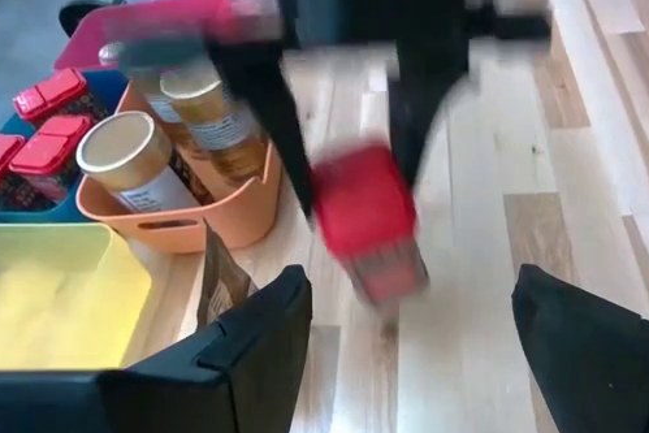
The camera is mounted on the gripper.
Distance, please: fingertips to the orange tray at (x=242, y=211). -> 242 millimeters.
Distance from the end of the fingers to the yellow tray at (x=51, y=281), please. -> 410 millimeters.
